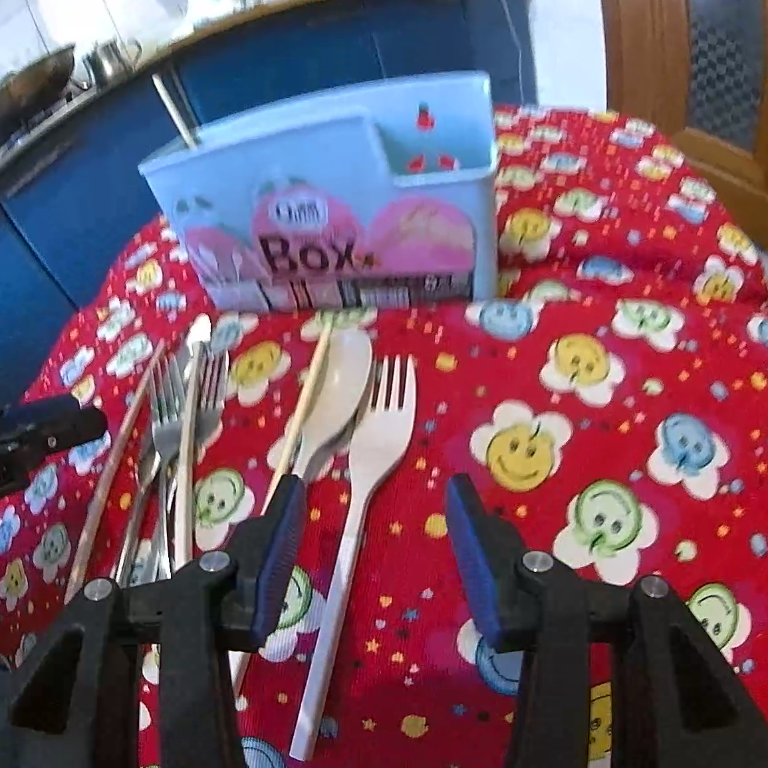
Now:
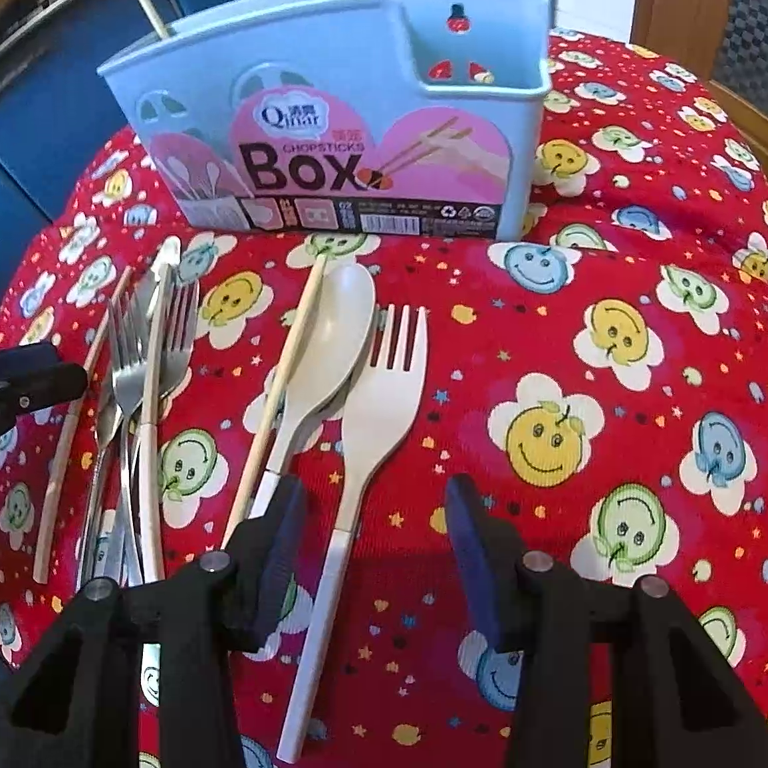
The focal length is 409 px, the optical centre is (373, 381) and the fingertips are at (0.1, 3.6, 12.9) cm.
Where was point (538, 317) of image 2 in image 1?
[508, 358]
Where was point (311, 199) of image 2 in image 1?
[318, 281]
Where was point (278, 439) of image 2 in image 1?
[295, 470]
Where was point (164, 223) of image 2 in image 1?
[193, 307]
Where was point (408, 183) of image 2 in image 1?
[394, 261]
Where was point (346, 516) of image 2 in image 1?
[352, 527]
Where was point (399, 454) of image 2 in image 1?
[396, 474]
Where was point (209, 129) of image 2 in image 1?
[234, 224]
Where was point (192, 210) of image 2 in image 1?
[219, 294]
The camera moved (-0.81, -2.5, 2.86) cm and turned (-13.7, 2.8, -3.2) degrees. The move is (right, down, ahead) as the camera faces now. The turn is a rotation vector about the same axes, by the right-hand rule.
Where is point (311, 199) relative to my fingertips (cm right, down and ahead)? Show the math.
Match in image 1: (318, 281)
Lens distortion: too large to triangulate
Estimated depth ≈ 16.6 cm
Right of the camera ≈ -2.7 cm
Down from the camera ≈ -8.0 cm
From the fingertips = (right, down, depth) − fingertips = (-2.7, -8.0, 16.6) − (0.1, 3.6, 12.9) = (-2.8, -11.6, 3.7) cm
Between the fingers? no
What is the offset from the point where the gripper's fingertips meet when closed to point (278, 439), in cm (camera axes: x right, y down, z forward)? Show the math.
Match in image 1: (295, 470)
Lens distortion: small
Corrected for the turn = (295, 470) rotated by (13.7, -2.8, 3.2) degrees = (274, 366)
Shift in y = 366 − 439 = -73 px
Pixels from centre = 366 − 381 = -15 px
Depth = (focal length × move down − pixels from centre × move ahead) ÷ shift = (409 × (-2.5) − (-15) × 2.86) ÷ (-73) = (-1022.5 − (-42.9)) ÷ (-73) = -979.6 ÷ (-73) = 13.4 cm
Right of the camera = (x − centre x) × depth ÷ focal length = (278 − 373) × 13.4 ÷ 409 = -3.1 cm
Down from the camera = (y − centre y) × depth ÷ focal length = (439 − 381) × 13.4 ÷ 409 = 1.9 cm
From the fingertips = (right, down, depth) − fingertips = (-3.1, 1.9, 13.4) − (0.1, 3.6, 12.9) = (-3.2, -1.7, 0.5) cm
Between the fingers? maybe
